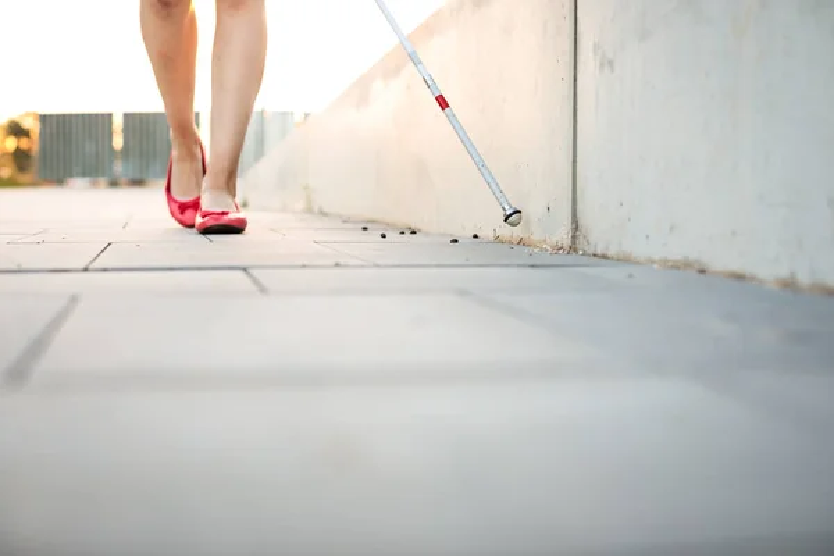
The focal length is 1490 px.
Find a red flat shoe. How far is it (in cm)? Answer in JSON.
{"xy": [184, 206], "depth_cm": 271.1}
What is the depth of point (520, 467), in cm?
130.8
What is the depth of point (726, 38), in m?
1.826
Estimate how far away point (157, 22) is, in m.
2.526
